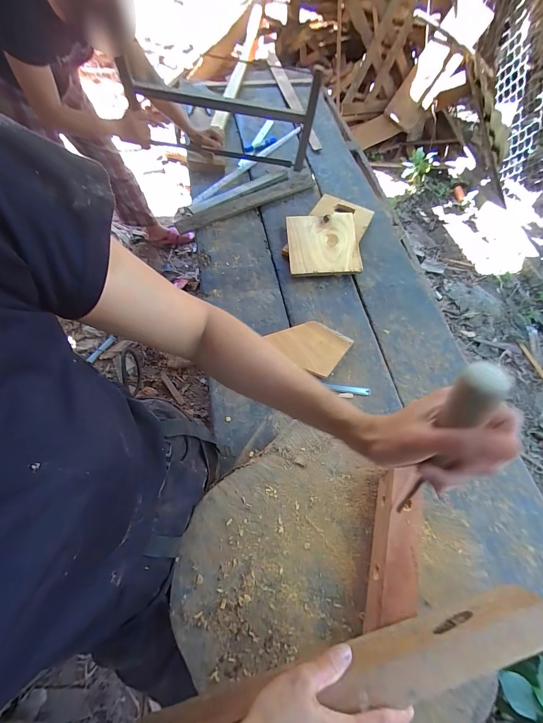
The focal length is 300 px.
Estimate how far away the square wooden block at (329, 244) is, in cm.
91.4
